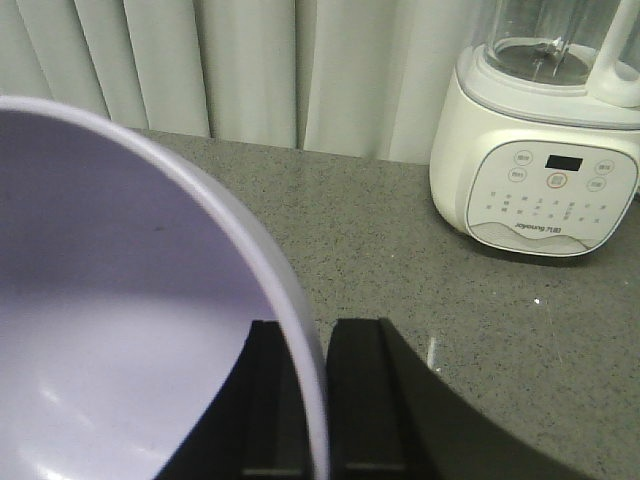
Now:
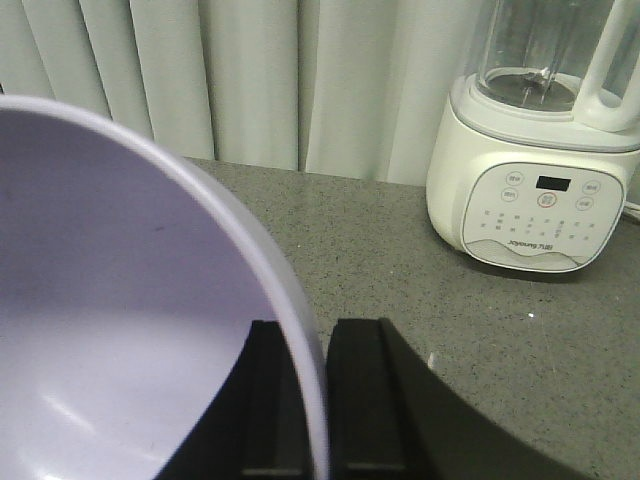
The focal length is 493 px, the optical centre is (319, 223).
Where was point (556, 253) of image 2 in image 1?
[564, 236]
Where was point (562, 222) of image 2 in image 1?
[572, 204]
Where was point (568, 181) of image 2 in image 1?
[580, 160]
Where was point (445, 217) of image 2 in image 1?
[449, 198]
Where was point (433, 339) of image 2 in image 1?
[435, 327]
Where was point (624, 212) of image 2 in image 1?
[637, 192]
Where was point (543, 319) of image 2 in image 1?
[549, 305]
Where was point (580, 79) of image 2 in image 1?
[595, 50]
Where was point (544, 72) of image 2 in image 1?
[557, 43]
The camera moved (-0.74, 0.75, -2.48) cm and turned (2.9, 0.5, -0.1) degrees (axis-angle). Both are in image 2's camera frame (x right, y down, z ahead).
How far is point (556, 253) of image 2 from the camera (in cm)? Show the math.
Same point in image 1: (564, 236)
Lens distortion: small
With the camera's turn undone = (564, 236) rotated by (-2.9, -0.5, 0.1) degrees = (559, 261)
Parallax in y = 261 - 253 = 8 px, too small to triangulate
Depth ≈ 53.8 cm
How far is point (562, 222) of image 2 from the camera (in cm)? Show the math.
Same point in image 1: (572, 204)
Lens distortion: small
With the camera's turn undone = (572, 204) rotated by (-2.9, -0.5, 0.1) degrees = (566, 229)
Parallax in y = 229 - 222 = 7 px, too small to triangulate
Depth ≈ 51.6 cm
